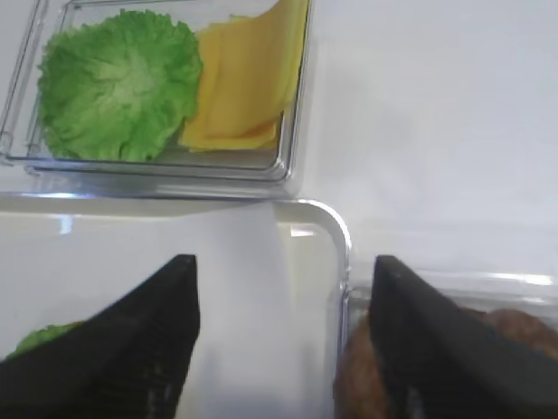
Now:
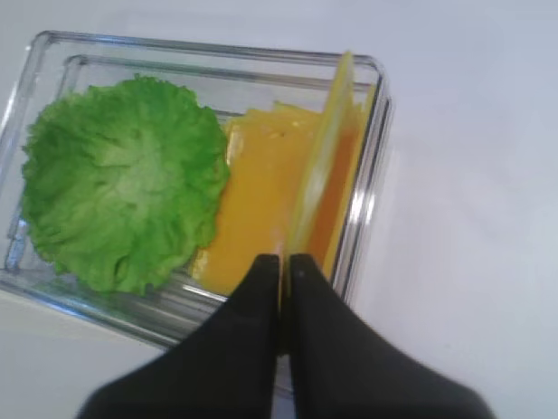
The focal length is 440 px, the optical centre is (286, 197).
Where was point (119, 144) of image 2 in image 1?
[112, 63]
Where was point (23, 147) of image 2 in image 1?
[38, 66]
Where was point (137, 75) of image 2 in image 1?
[121, 10]
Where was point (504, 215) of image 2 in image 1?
[401, 74]
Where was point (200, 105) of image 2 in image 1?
[174, 23]
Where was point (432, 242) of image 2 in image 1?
[355, 101]
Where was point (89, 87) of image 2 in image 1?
[83, 25]
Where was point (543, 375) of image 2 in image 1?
[438, 170]
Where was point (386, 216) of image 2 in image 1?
[322, 91]
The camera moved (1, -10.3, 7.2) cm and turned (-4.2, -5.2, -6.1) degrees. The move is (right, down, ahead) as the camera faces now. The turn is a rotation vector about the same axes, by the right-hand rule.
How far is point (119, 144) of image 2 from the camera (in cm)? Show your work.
Same point in image 1: (112, 63)
Lens distortion: small
With the camera's turn undone = (112, 63) rotated by (4.2, 5.2, 6.1) degrees = (169, 16)
Shift in y = 16 − 144 = -128 px
Pixels from centre = 16 − 197 = -181 px
Depth = (focal length × move down − pixels from centre × move ahead) / shift = (440 × (-10.3) − (-181) × 7.2) / (-128) = (-4532 − (-1303.2)) / (-128) = -3228.8 / (-128) = 25.2 cm
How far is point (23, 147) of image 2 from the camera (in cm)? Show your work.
Same point in image 1: (38, 66)
Lens distortion: small
With the camera's turn undone = (38, 66) rotated by (4.2, 5.2, 6.1) degrees = (99, 13)
Shift in y = 13 − 147 = -134 px
Pixels from centre = 13 − 197 = -184 px
Depth = (focal length × move down − pixels from centre × move ahead) / shift = (440 × (-10.3) − (-184) × 7.2) / (-134) = (-4532 − (-1324.8)) / (-134) = -3207.2 / (-134) = 23.9 cm
